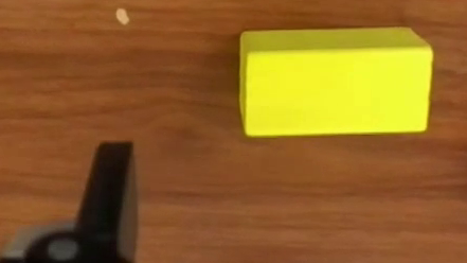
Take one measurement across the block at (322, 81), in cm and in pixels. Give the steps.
True size ≈ 6.2 cm
Edges: (239, 84), (432, 79)
Size in pixels = √((432 - 239)² + (84 - 79)²) = 193 px
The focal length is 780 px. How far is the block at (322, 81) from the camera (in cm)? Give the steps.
Distance from the camera = focal length · true size / size in pixels = 780 · 6.2 / 193 = 25.1 cm
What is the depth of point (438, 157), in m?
0.293
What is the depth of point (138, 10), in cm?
27.1
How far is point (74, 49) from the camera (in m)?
0.275
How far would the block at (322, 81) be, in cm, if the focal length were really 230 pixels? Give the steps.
Distance from the camera = focal length · true size / size in pixels = 230 · 6.2 / 193 = 7.4 cm
